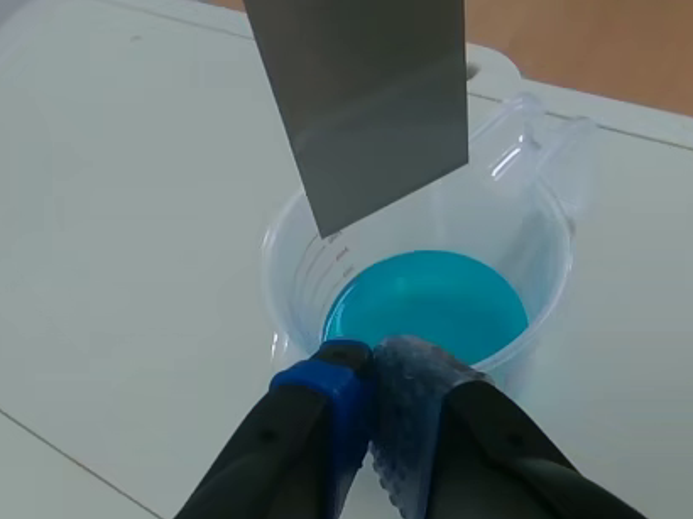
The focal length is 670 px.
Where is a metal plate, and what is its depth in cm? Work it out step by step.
Position in the image: (357, 63)
Edges: (269, 82), (463, 17)
Apparent size = sqrt((463 - 269)^2 + (82 - 17)^2) = 205 px
True size ≈ 4.4 cm
Distance from the camera = focal length * true size / apparent size = 670 * 4.4 / 205 = 14.4 cm
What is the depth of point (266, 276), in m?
0.21
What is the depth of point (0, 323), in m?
0.34
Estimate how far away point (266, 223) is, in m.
0.33
